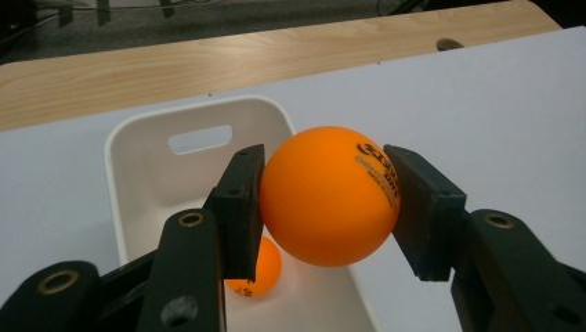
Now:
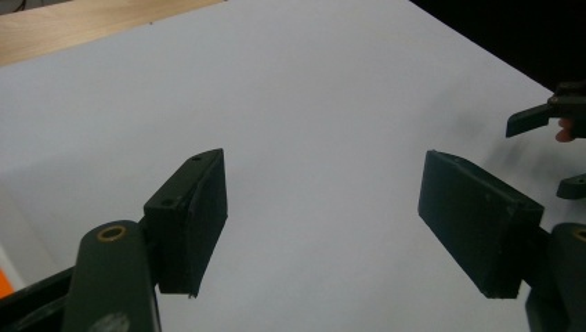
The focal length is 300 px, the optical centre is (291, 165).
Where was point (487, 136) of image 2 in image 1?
out of view
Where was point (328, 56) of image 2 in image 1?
[541, 134]
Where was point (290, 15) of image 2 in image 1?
[506, 79]
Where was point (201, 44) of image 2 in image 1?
[419, 94]
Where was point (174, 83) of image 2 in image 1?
[394, 129]
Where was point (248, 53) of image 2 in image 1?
[461, 113]
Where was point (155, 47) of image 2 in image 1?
[380, 88]
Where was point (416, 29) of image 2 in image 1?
out of view
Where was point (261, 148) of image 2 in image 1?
hidden
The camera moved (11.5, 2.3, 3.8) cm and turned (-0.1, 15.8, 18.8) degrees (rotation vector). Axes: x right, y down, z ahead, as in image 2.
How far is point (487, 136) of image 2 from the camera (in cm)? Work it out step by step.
In image 1: out of view, so can't triangulate
Depth ≈ 35.5 cm
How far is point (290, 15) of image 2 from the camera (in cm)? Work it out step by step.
In image 1: (506, 79)
Lens distortion: small
With the camera's turn undone = (506, 79) rotated by (0.1, -15.8, -18.8) degrees = (368, 45)
Disparity in x = 368 - 290 = 78 px
Pixels from centre = 368 - 291 = 77 px
Depth = (focal length · move right - pixels from centre · move ahead) / disparity = (300 · 11.5 - 77 · 3.8) / 78 = (3450 - 292.6) / 78 = 3157.4 / 78 = 40.5 cm
